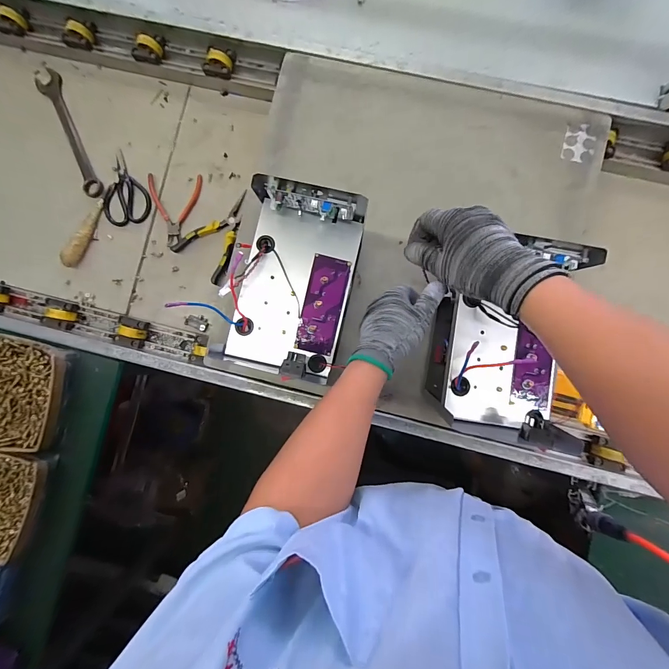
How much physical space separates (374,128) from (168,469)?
1259 millimetres

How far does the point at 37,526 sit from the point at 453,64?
42.15 inches

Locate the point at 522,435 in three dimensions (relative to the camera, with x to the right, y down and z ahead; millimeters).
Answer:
(227, 122, 419)

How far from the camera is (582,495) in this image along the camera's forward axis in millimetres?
568

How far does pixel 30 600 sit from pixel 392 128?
1034 mm

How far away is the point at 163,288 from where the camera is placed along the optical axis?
2.269ft

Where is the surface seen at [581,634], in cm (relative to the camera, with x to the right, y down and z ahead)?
(15.2, 18.5, 21.6)

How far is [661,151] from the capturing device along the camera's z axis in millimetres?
631

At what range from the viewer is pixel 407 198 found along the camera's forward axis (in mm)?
650

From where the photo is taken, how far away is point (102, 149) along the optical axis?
2.347ft

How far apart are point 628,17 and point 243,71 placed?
0.71 meters

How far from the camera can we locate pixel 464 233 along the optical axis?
1.045 feet

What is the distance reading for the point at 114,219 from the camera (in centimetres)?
70.3

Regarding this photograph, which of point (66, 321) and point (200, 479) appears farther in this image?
point (200, 479)

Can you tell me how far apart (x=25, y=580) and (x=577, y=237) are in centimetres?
110.3

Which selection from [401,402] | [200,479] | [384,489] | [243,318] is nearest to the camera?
[384,489]

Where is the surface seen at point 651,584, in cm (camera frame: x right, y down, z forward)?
(48.8, 38.5, 54.0)

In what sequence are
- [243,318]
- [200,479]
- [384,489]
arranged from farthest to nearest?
[200,479], [243,318], [384,489]

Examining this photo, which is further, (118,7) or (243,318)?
(118,7)

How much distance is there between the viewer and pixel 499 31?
0.60m

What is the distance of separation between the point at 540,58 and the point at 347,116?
354 mm

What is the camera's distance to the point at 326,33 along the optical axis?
0.63m

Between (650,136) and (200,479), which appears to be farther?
(200,479)
